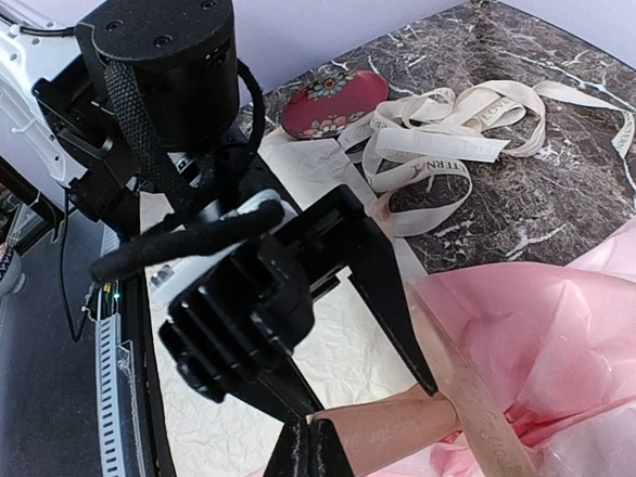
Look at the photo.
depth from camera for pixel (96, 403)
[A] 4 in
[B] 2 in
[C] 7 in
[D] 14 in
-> D
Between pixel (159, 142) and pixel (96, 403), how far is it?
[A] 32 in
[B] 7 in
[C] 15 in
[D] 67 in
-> C
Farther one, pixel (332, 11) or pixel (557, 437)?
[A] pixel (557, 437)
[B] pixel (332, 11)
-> B
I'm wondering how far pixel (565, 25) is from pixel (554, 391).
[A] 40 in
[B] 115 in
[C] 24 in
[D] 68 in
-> C
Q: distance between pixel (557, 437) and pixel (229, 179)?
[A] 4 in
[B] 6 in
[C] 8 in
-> C
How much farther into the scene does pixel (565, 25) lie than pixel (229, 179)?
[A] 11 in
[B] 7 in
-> A
